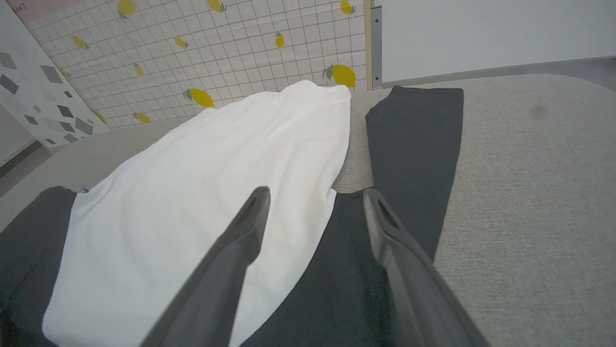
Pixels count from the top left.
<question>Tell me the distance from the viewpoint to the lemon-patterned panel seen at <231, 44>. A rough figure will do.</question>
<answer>82 centimetres from the camera.</answer>
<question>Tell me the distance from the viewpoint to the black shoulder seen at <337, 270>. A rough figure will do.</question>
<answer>18 centimetres from the camera.</answer>
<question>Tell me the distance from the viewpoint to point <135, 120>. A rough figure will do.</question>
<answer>108 centimetres from the camera.</answer>
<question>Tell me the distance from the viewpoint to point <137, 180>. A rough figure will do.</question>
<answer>31 centimetres from the camera.</answer>
